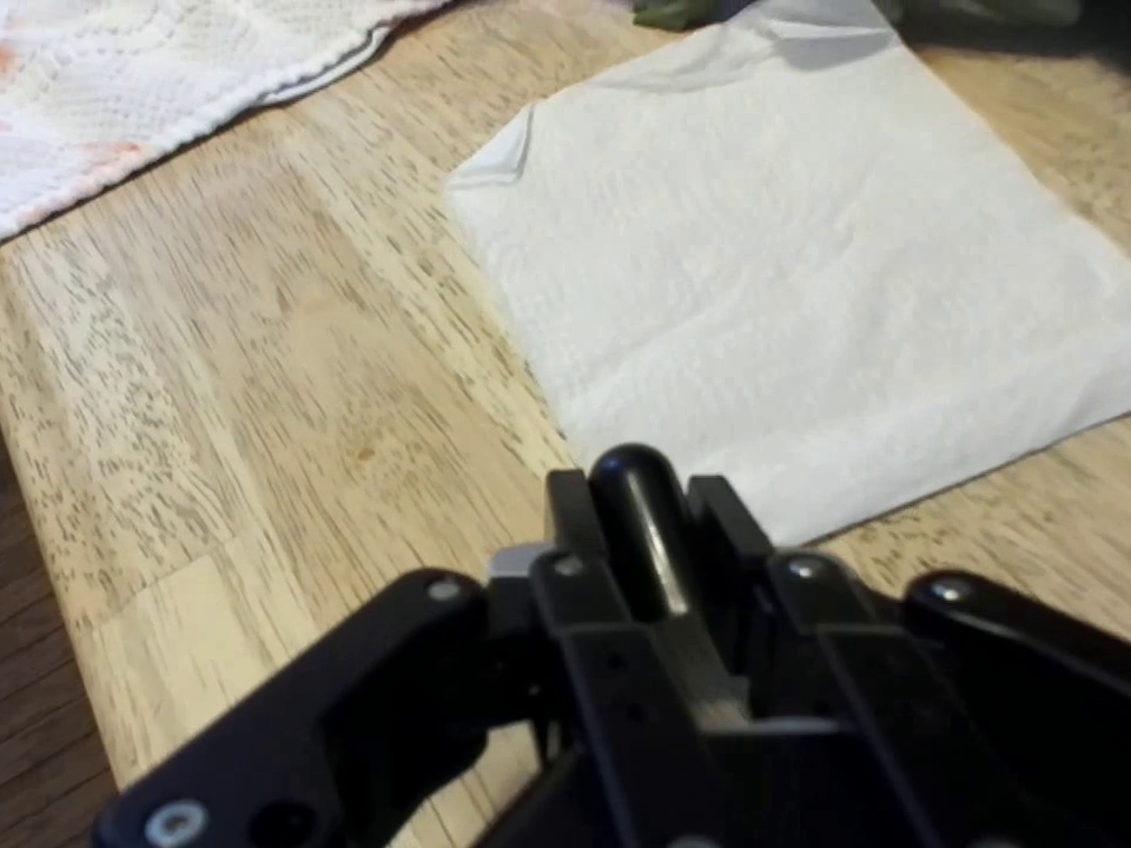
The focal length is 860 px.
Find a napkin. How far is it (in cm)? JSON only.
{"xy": [817, 307], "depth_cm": 20.8}
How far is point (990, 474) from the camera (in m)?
0.178
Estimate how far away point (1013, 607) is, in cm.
11.6
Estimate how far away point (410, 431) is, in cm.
20.6
